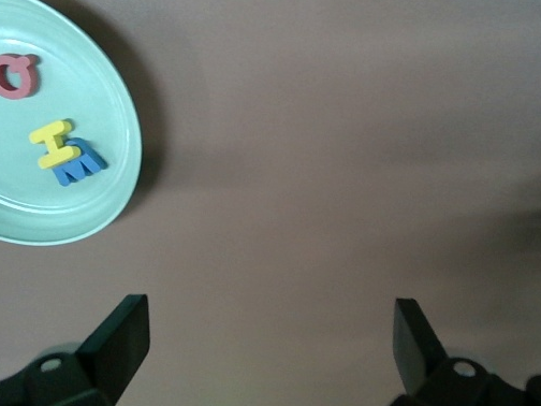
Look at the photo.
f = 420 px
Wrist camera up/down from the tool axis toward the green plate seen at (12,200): up
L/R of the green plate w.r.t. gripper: left
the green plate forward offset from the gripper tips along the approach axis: 18.0 cm
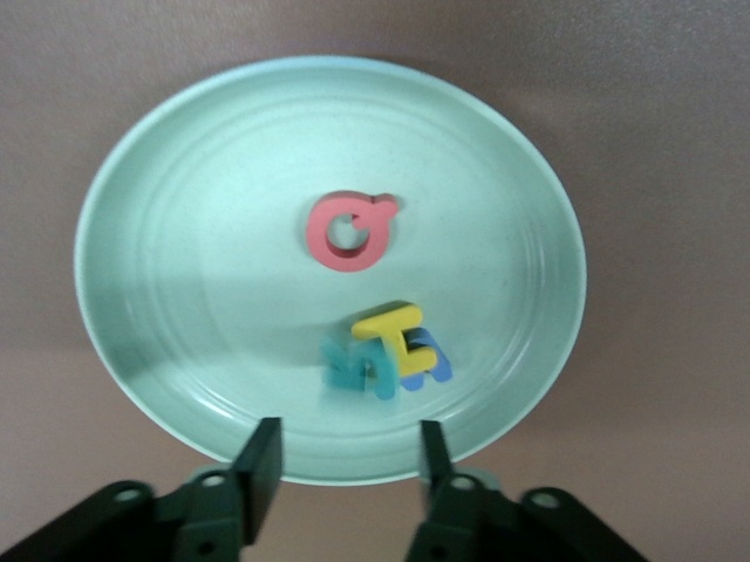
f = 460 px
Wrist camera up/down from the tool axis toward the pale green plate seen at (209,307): up
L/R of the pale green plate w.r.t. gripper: left
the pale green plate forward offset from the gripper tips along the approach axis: 4.4 cm
